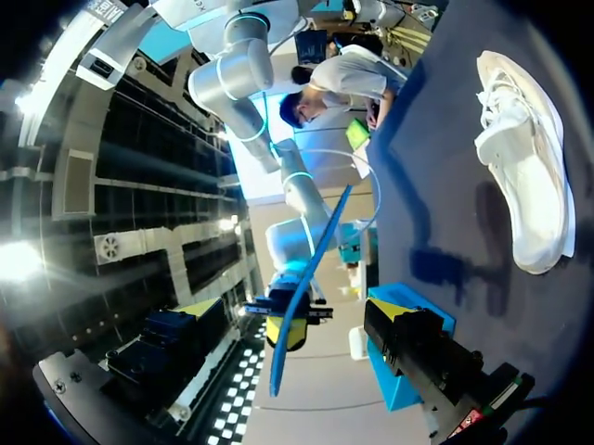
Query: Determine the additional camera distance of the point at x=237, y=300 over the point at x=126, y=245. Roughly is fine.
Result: 12 ft.
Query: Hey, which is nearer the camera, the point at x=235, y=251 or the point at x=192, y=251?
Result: The point at x=192, y=251 is in front.
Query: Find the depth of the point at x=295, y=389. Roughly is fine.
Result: About 5 ft from the camera.
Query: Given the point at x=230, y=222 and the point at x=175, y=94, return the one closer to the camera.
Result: The nearer one is the point at x=175, y=94.
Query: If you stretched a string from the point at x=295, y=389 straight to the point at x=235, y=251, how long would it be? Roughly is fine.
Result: That's roughly 19 ft.
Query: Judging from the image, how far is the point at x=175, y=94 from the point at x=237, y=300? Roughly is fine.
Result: 24 ft
